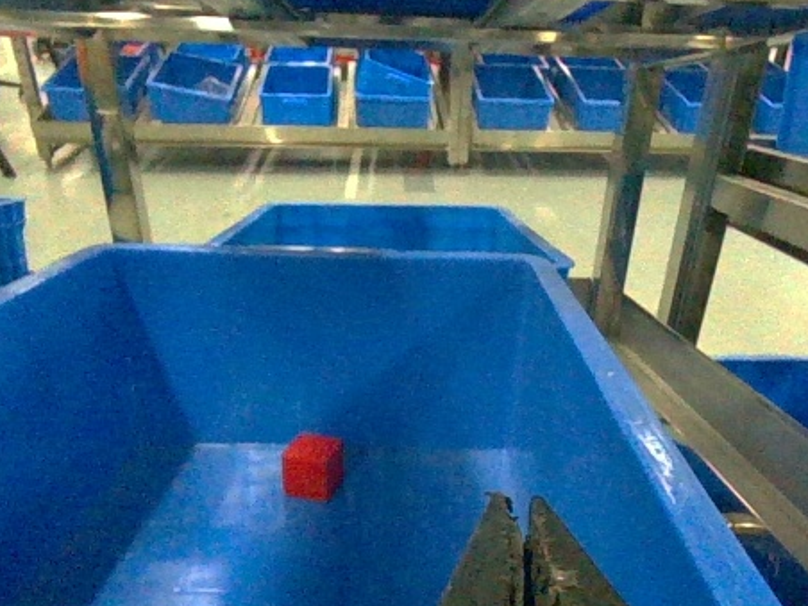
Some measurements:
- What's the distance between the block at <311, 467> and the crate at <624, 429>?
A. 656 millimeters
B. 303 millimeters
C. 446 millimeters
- B. 303 millimeters
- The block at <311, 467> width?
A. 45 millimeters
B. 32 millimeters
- A. 45 millimeters
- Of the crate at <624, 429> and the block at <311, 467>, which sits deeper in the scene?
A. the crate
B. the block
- B. the block
